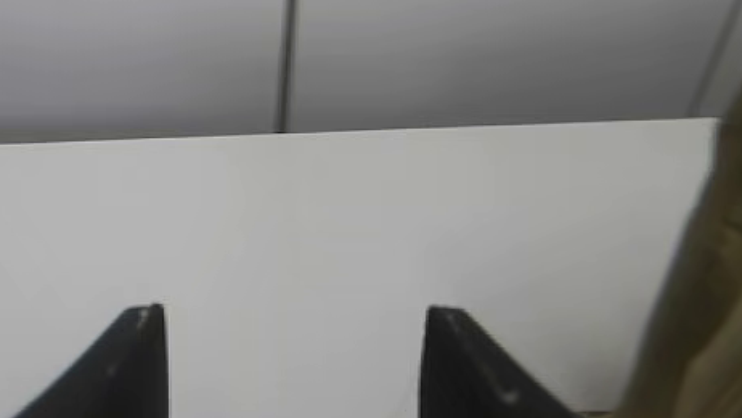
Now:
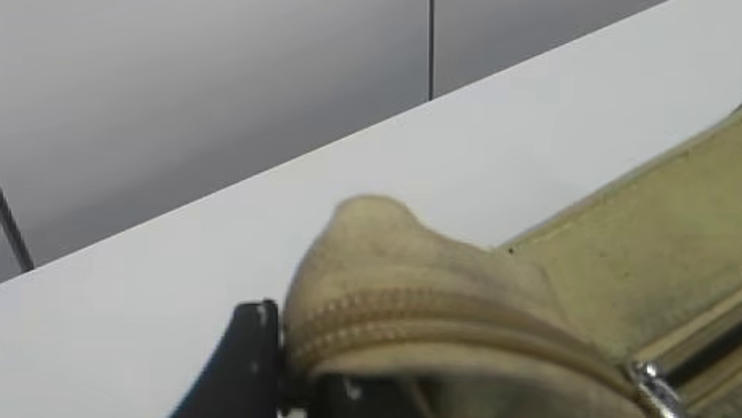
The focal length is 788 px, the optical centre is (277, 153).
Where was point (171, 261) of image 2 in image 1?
[416, 157]
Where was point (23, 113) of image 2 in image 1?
[323, 4]
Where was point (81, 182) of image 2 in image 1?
[341, 85]
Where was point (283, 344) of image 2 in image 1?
on the gripper
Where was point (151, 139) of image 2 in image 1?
[413, 69]
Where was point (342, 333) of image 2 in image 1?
moved
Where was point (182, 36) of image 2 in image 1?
out of view
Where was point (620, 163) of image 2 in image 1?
out of view
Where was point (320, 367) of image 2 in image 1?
on the gripper
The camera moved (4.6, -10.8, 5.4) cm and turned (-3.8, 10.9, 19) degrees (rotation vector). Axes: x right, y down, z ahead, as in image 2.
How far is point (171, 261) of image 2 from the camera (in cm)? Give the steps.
Match in image 1: (416, 157)
Lens distortion: small
Corrected for the turn = (416, 157) rotated by (3.8, -10.9, -19) degrees = (253, 85)
Parallax in y = 85 - 261 = -176 px
Pixels from centre = 85 - 153 = -68 px
Depth = (focal length × move down - pixels from centre × move ahead) / parallax = (788 × (-10.8) - (-68) × 5.4) / (-176) = (-8510.4 - (-367.2)) / (-176) = -8143.2 / (-176) = 46.3 cm
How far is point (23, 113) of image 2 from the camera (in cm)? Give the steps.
Match in image 1: (323, 4)
Lens distortion: small
Corrected for the turn = (323, 4) rotated by (3.8, -10.9, -19) degrees = (113, -34)
Parallax in y = -34 - 113 = -147 px
Pixels from centre = -34 - 153 = -187 px
Depth = (focal length × move down - pixels from centre × move ahead) / parallax = (788 × (-10.8) - (-187) × 5.4) / (-147) = (-8510.4 - (-1009.8)) / (-147) = -7500.6 / (-147) = 51.0 cm
